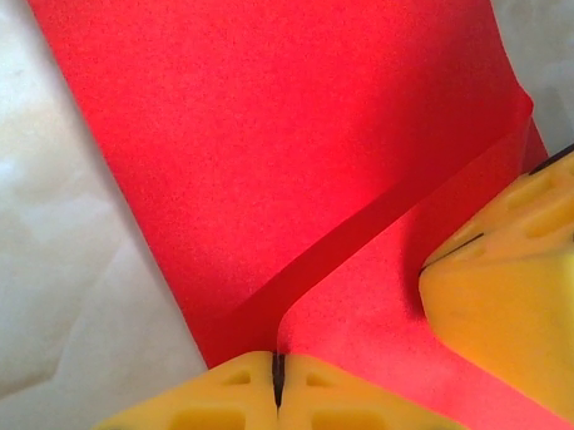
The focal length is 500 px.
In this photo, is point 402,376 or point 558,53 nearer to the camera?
point 402,376

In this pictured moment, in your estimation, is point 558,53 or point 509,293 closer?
point 509,293

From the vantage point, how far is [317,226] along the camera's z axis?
101 mm

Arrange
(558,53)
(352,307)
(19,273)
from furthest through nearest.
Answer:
(558,53) > (352,307) > (19,273)

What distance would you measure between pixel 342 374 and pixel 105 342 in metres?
0.04

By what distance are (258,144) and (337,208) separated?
0.02 metres

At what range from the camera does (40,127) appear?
3.27 inches

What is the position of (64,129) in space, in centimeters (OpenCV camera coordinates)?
(-3.9, -1.5, 8.4)

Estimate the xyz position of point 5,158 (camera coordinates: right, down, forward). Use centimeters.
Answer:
(-4.7, -0.9, 8.1)

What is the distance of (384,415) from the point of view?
0.07 m

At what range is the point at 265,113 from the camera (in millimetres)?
97

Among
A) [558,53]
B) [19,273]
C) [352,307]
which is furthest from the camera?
[558,53]

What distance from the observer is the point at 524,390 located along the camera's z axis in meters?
0.09

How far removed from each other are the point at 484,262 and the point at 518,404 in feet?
0.17

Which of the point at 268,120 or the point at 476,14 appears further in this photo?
the point at 476,14

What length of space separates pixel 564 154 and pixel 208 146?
0.257 ft

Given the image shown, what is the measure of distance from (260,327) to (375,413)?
0.03 m

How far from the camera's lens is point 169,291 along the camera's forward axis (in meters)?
0.09

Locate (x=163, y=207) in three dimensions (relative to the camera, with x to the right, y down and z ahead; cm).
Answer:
(-2.3, -0.1, 9.0)

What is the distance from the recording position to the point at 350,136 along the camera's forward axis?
10.4cm

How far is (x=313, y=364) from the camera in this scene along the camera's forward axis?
8.6 cm

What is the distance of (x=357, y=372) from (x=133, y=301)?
48 mm

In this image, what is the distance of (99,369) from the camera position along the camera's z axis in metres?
0.09
